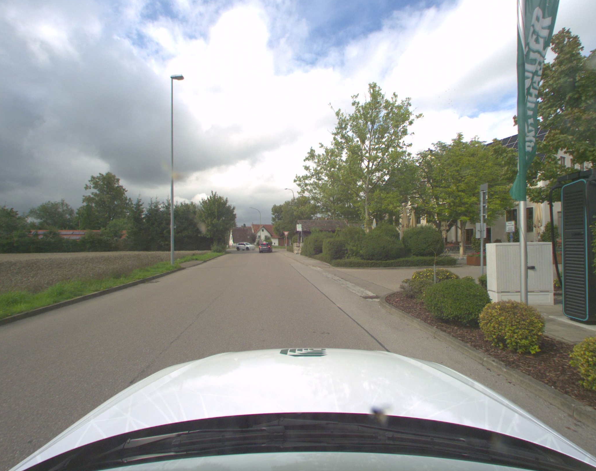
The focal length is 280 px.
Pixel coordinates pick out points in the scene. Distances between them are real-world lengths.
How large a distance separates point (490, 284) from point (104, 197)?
308ft

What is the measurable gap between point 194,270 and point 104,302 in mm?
9439

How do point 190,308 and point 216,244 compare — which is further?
point 216,244

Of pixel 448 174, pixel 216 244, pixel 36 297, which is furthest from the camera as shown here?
pixel 216 244

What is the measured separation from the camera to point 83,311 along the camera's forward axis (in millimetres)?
6731

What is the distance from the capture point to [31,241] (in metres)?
39.7

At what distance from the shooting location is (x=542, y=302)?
5776 mm

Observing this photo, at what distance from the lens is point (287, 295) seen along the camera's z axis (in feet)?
26.6

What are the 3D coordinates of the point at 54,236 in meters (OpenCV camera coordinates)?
(-37.91, 0.13, 43.91)

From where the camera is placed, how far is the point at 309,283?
34.5 ft

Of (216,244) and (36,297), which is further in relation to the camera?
(216,244)

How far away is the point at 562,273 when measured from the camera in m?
4.70

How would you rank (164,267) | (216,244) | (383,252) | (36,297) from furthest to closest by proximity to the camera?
(216,244) > (164,267) > (383,252) > (36,297)

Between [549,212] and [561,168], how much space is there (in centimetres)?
723

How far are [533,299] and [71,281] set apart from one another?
12.8 m

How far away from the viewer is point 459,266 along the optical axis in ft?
48.4

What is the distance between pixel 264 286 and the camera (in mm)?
9865

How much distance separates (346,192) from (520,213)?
1268 inches

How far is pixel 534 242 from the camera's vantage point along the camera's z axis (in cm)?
584

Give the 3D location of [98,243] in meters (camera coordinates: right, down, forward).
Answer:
(-29.87, 1.14, 42.19)

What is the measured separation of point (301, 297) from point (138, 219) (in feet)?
144

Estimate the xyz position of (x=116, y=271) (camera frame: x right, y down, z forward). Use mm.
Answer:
(-7772, 1510, 11995)

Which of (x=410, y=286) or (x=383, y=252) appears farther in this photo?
(x=383, y=252)
